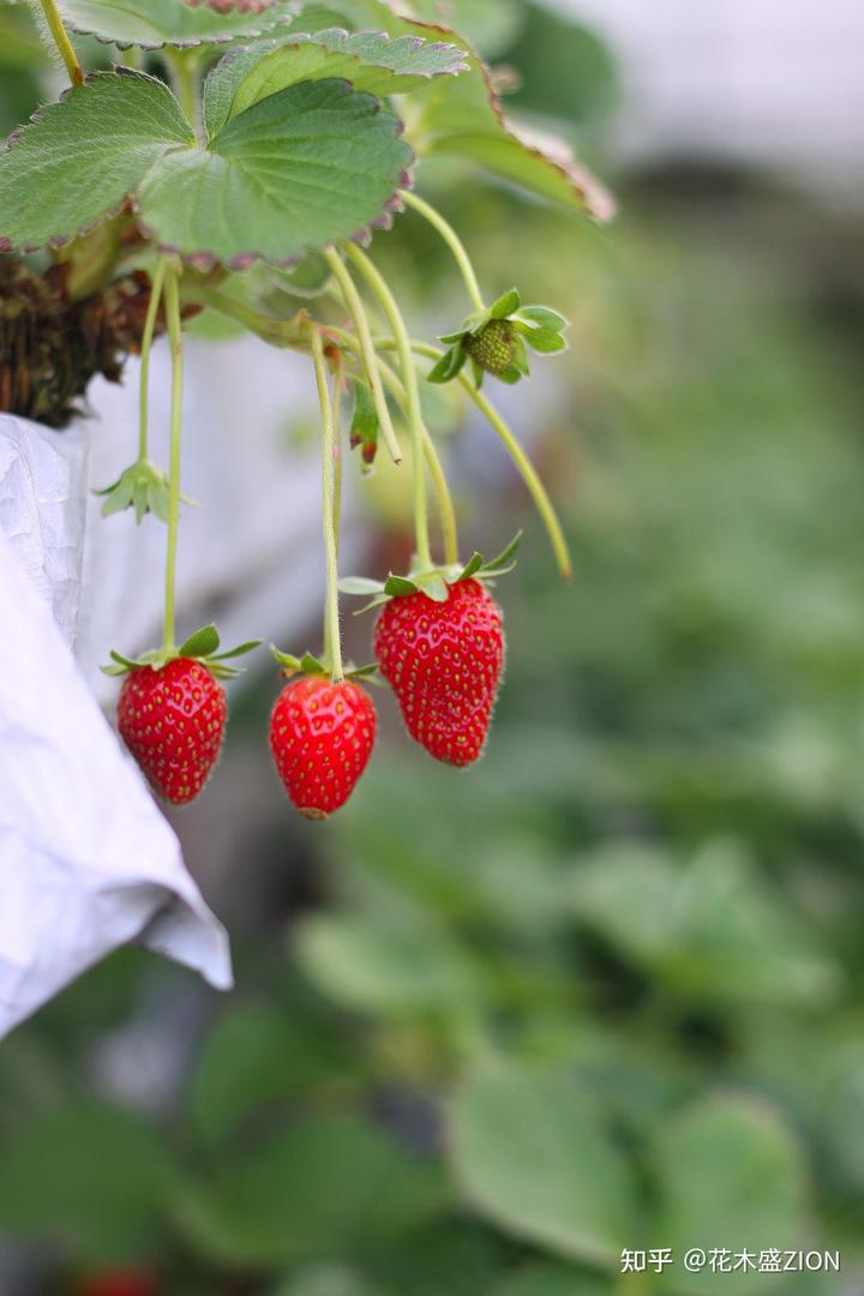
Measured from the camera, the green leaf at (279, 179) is 0.427 meters away.
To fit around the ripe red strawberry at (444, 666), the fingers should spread 0.029 meters.
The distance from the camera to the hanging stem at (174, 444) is 0.445 meters.
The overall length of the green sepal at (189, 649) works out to 0.038 meters.
